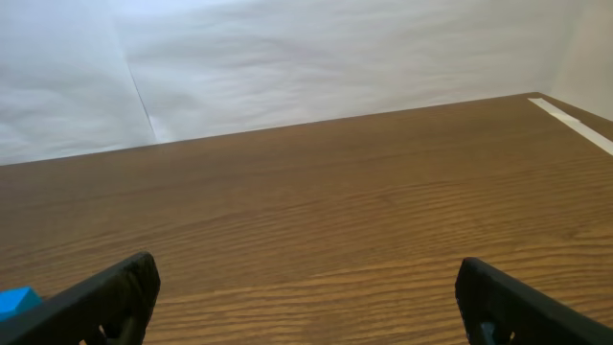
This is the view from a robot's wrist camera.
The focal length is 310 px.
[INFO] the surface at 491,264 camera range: 31 centimeters
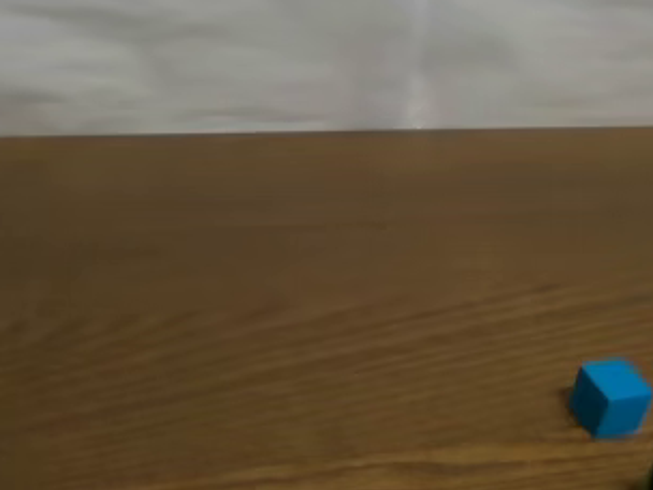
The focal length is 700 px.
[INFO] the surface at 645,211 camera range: 57 centimeters
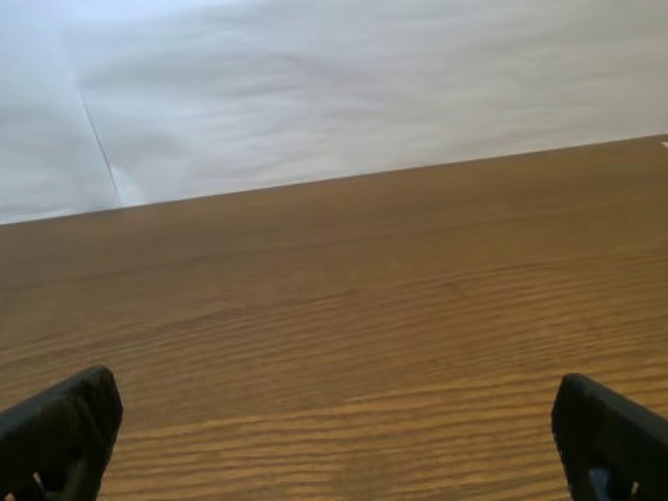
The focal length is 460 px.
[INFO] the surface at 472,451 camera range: 27 centimeters
